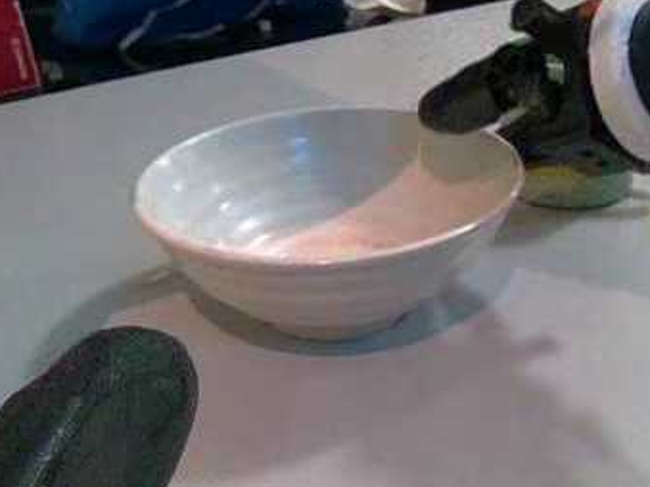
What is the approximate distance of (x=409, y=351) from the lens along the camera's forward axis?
313 millimetres

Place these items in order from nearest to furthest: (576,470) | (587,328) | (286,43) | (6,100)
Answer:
(576,470) → (587,328) → (6,100) → (286,43)

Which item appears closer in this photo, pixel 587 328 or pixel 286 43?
pixel 587 328

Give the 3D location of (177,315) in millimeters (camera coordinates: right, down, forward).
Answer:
(-66, 32, 351)

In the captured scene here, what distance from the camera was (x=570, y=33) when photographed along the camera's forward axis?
280mm

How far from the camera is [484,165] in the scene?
33.7 centimetres

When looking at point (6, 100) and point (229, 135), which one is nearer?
point (229, 135)

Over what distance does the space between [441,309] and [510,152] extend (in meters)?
0.073

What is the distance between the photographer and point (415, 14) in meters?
0.919

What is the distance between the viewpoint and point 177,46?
2.808 ft

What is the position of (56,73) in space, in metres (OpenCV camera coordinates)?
(-0.260, -0.164, 0.786)

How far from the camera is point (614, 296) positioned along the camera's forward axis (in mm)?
337

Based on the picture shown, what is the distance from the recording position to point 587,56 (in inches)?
10.76

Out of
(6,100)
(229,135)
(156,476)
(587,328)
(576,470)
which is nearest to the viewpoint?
(156,476)

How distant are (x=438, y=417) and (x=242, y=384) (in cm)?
7.8

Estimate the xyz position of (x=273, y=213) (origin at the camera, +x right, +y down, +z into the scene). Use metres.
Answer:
(-0.024, -0.014, 0.378)

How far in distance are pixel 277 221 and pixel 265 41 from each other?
1.761ft

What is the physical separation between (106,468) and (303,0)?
33.58 inches

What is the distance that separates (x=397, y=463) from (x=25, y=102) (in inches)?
21.45

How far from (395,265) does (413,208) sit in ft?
0.341

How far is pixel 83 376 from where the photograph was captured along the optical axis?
8.0 centimetres

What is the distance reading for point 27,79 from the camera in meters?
0.735

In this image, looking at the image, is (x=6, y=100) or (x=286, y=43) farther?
(x=286, y=43)
